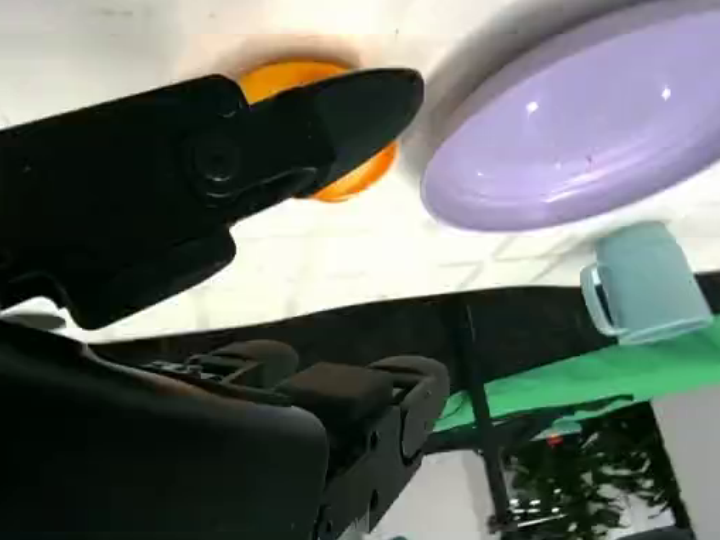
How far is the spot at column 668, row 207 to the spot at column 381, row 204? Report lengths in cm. 26.1 centimeters
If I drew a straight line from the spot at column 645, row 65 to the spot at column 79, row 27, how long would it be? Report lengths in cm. 25.9 centimeters
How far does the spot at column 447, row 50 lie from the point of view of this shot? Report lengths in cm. 25.0 centimeters
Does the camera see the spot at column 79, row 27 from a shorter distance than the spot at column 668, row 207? Yes
